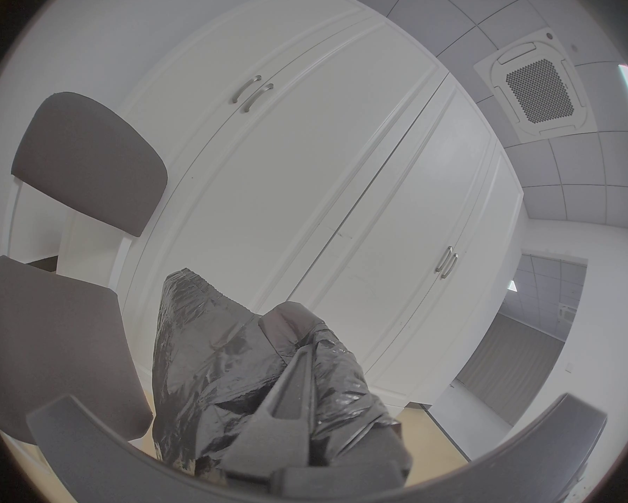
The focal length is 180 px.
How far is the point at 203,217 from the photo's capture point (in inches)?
15.69

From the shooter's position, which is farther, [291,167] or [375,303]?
[375,303]

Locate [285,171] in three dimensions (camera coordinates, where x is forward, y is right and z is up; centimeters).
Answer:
(42.1, -6.9, 19.5)

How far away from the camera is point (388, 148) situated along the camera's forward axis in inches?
18.06

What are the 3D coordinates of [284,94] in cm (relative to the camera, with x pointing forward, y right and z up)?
(38.9, -7.8, 41.6)

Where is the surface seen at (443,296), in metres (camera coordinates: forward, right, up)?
(0.577, 0.483, -0.164)

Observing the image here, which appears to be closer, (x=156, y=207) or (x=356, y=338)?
(x=156, y=207)

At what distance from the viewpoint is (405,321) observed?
55.6 centimetres

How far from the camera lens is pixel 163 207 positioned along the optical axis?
373 millimetres

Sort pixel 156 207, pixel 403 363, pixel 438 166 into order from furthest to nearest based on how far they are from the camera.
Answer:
pixel 403 363, pixel 438 166, pixel 156 207

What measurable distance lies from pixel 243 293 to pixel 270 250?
13.3 cm

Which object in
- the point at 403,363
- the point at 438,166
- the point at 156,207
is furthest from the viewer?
the point at 403,363

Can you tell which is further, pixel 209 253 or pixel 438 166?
pixel 438 166

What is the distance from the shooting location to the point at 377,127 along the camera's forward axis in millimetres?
445

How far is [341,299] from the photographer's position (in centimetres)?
49.6

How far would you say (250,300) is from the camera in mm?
448

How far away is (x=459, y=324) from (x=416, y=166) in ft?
2.240

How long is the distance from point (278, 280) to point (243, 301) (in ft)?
0.359

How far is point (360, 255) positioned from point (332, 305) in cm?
15.8

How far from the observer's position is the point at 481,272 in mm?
610

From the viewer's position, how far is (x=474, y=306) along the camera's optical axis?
2.079ft

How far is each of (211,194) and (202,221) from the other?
0.224ft

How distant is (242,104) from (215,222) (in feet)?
1.041
